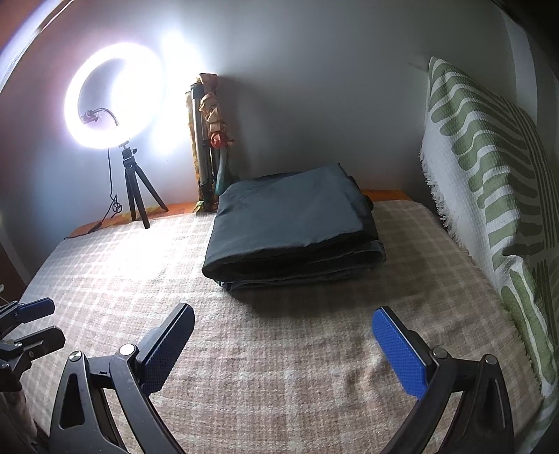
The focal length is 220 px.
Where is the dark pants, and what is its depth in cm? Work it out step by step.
Location: (293, 223)
Opposite edges: (208, 243), (372, 215)
Apparent size = sqrt((372 - 208)^2 + (243 - 215)^2) = 166 px
Physical size ≈ 21.8 cm
Depth = focal length * physical size / apparent size = 220 * 21.8 / 166 = 28.9 cm
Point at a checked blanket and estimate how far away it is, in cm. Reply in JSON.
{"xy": [280, 366], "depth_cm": 19.5}
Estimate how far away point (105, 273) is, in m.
0.306
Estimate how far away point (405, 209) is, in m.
0.439
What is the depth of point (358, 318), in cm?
23.0
